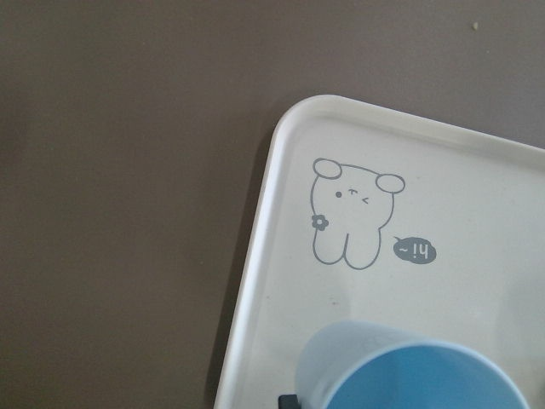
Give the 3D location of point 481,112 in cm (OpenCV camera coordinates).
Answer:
(13.8, -6.2, 26.2)

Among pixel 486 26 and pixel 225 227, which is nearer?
pixel 225 227

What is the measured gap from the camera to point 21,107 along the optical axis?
22.3 centimetres

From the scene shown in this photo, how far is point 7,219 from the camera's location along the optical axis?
0.719 feet

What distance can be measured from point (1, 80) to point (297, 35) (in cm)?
17.5

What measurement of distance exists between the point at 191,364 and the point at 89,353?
0.056 metres

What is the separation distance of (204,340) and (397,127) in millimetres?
174

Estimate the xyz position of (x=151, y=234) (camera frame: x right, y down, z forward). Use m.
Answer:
(-0.070, 0.016, 0.229)

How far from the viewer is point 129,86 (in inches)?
9.14

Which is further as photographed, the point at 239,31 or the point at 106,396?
the point at 239,31

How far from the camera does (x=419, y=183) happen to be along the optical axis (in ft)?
0.824

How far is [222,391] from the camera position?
0.224 m

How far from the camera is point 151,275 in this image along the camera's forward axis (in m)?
0.228

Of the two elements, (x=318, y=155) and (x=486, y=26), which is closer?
(x=318, y=155)

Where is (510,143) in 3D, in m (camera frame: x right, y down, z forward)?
(0.153, -0.041, 0.255)

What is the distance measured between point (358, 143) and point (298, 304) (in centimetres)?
10.5

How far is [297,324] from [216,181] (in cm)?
9.8

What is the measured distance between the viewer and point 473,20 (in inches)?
10.44

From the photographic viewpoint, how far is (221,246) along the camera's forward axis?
234mm

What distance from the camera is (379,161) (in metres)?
0.249
